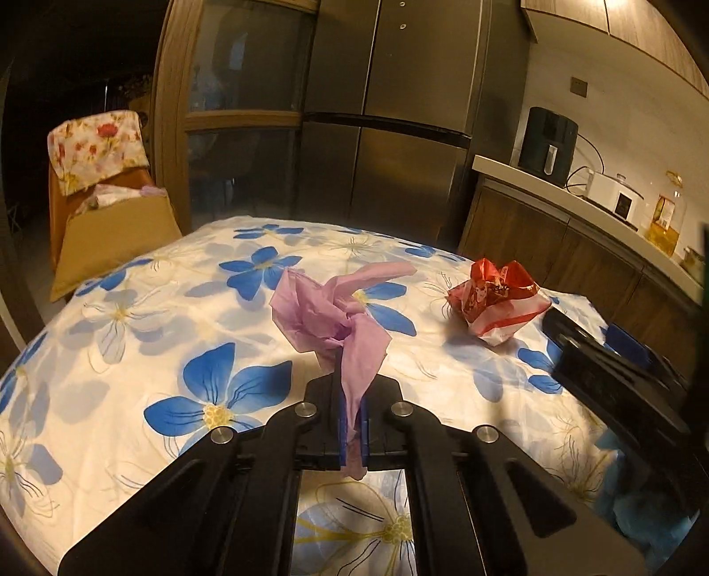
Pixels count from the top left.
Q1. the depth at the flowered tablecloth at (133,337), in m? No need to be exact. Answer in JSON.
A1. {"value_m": 0.16}

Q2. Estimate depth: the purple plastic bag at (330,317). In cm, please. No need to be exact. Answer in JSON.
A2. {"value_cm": 11}

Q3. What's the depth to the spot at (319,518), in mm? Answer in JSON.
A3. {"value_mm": 100}

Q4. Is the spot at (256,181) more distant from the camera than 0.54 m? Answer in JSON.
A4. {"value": true}

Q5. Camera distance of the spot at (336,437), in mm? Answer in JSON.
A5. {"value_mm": 66}

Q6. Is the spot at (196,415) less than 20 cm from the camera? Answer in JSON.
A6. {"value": true}

